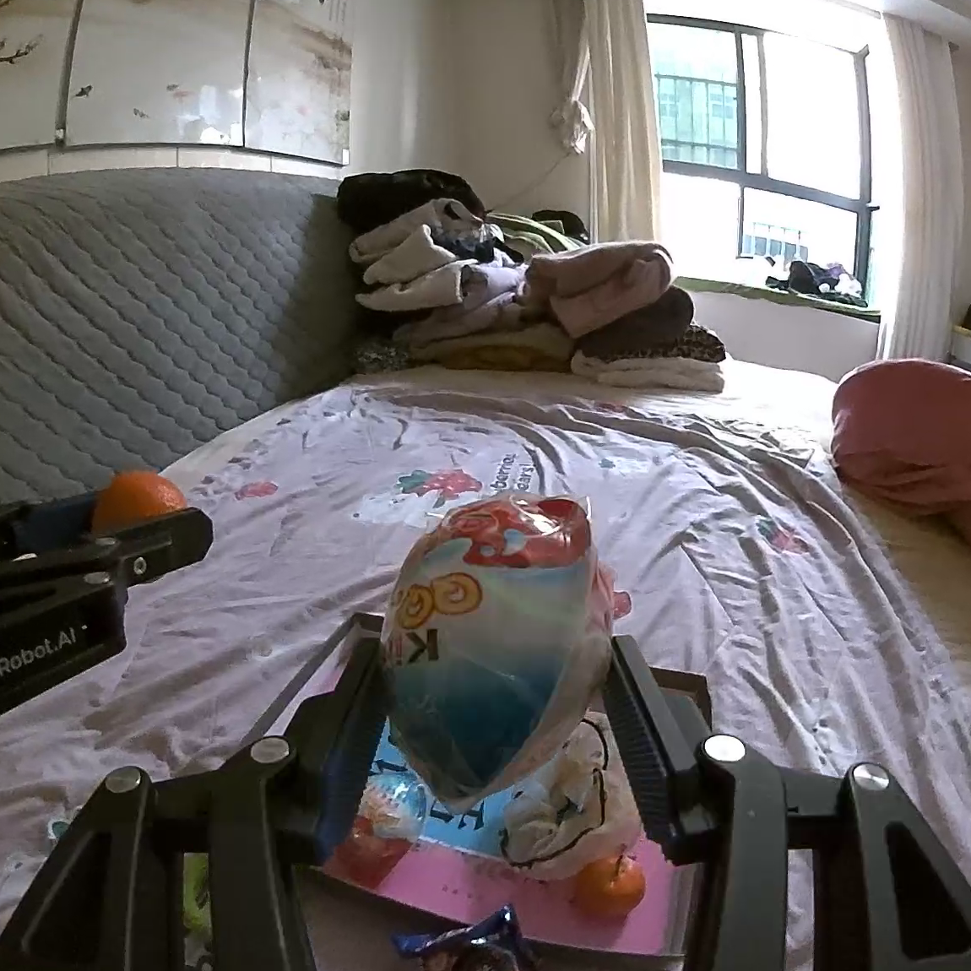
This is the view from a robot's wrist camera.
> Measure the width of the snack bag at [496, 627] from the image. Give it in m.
Approximately 0.044 metres.
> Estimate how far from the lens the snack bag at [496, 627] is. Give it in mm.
Approximately 87 millimetres.
